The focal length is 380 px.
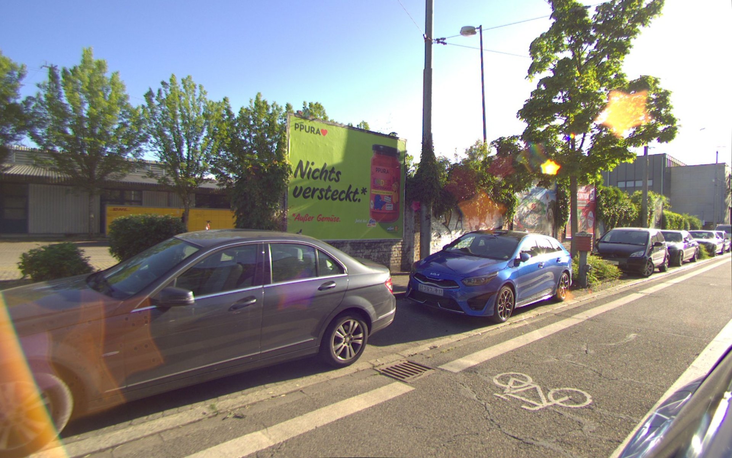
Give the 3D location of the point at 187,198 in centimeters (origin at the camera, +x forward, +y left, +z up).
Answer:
(2859, 1308, 190)

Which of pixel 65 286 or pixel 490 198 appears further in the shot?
pixel 490 198

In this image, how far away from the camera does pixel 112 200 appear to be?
25.6 meters

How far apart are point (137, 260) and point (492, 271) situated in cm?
491

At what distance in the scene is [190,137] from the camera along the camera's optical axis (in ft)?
73.7

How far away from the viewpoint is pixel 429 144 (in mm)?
10320

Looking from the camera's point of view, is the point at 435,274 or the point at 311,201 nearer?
the point at 435,274

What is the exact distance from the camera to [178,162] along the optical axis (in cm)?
2170

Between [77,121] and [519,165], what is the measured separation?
23.4 m

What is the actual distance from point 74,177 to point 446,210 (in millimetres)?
20534

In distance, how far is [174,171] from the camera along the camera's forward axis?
22.8 m

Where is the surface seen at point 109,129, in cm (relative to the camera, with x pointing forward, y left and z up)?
(1954, 1301, 469)

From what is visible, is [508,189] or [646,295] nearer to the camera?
[646,295]

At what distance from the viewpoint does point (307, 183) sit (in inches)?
329

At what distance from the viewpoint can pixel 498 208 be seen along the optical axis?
43.9 ft

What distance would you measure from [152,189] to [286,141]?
2025 cm

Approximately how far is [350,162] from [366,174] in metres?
0.56

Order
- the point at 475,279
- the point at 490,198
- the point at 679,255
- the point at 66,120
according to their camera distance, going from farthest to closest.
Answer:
the point at 66,120 > the point at 679,255 > the point at 490,198 > the point at 475,279

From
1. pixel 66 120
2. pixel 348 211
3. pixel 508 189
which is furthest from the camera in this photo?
pixel 66 120

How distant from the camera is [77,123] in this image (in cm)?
2118

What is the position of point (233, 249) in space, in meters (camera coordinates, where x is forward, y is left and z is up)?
(3.61, 1.22, -0.22)

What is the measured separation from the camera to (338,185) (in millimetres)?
8897

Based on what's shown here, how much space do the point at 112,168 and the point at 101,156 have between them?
1387 millimetres
